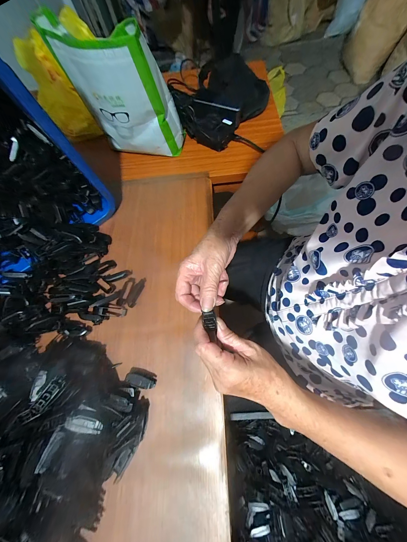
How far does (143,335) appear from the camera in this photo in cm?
38.3

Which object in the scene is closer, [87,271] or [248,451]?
[87,271]

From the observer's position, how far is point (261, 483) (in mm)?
568

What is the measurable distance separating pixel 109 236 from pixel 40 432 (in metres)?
0.343

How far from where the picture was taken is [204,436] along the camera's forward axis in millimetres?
317

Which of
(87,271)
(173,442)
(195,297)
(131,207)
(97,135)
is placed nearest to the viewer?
(195,297)

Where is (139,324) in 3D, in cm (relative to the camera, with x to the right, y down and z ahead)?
(-11.7, 9.6, 39.0)

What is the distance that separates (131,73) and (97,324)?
1.480 ft

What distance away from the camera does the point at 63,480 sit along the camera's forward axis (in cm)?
29.3

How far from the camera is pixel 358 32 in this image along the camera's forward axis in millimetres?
1523

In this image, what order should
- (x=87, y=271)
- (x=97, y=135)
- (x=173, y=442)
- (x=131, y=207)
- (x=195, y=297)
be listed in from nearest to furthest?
(x=195, y=297) < (x=173, y=442) < (x=87, y=271) < (x=131, y=207) < (x=97, y=135)

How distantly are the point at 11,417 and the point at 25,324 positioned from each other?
5.78 inches

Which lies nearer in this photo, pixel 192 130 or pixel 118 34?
pixel 118 34

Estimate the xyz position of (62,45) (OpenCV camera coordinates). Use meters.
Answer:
(-0.236, -0.384, 0.334)

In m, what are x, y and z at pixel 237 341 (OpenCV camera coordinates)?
(0.042, 0.084, 0.249)

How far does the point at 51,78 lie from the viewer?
1.718 ft

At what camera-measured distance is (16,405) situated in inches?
12.97

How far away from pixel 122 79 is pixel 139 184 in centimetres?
20.3

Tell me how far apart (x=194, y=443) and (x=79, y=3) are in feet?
6.422

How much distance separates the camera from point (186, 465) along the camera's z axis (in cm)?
31.2

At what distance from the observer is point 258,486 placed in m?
0.563

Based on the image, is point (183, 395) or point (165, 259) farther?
point (165, 259)

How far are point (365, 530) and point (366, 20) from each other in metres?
3.081
